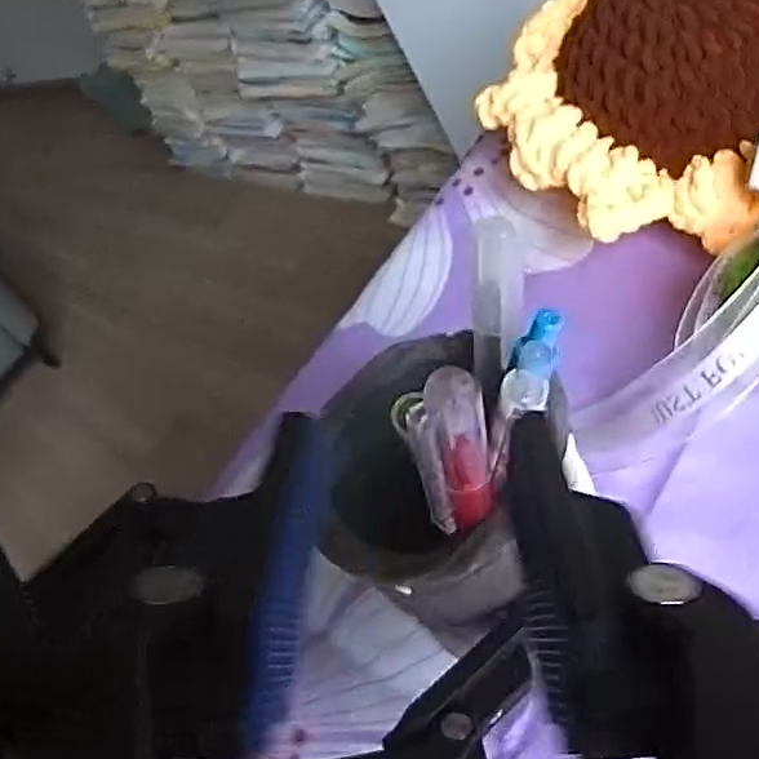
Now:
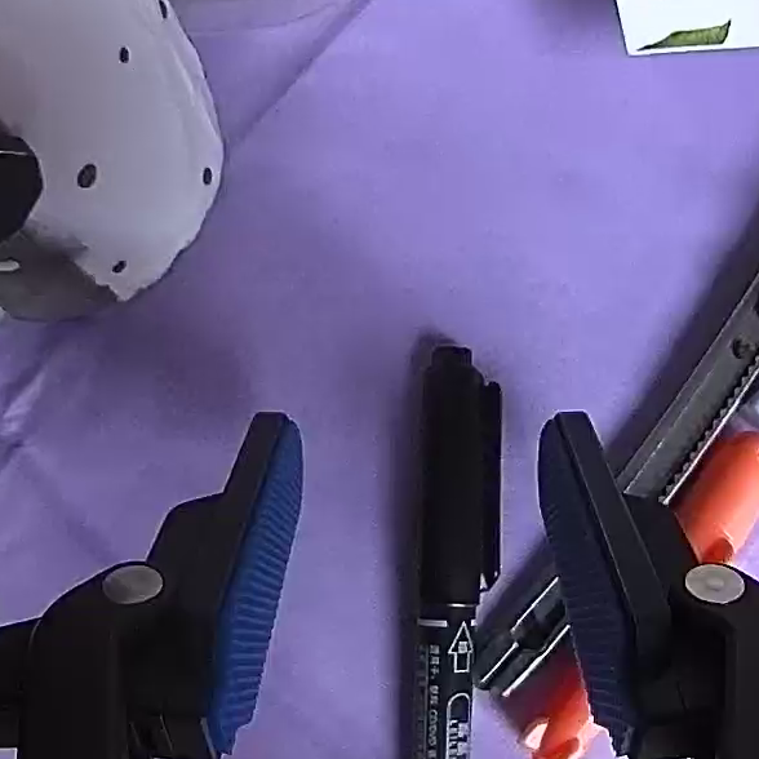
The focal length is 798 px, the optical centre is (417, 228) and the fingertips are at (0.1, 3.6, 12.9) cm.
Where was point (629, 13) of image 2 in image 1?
out of view
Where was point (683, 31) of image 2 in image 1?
out of view
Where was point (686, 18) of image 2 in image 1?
out of view
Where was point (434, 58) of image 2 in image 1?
[738, 466]
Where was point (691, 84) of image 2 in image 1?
out of view
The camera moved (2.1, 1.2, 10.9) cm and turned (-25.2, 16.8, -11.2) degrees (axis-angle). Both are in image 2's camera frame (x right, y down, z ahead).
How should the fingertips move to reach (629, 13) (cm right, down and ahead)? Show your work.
Same point in image 1: out of view, so can't triangulate
Depth by eye ≈ 14.6 cm
Right of the camera ≈ 4.1 cm
Down from the camera ≈ -4.1 cm
From the fingertips = (right, down, depth) − fingertips = (4.1, -4.1, 14.6) − (0.1, 3.6, 12.9) = (4.0, -7.7, 1.7) cm
Between the fingers? no
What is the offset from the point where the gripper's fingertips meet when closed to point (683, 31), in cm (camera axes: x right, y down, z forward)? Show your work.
Same point in image 1: out of view, so can't triangulate
Depth by eye ≈ 14.3 cm
Right of the camera ≈ 5.1 cm
Down from the camera ≈ -3.8 cm
From the fingertips = (right, down, depth) − fingertips = (5.1, -3.8, 14.3) − (0.1, 3.6, 12.9) = (5.0, -7.4, 1.4) cm
Between the fingers? no
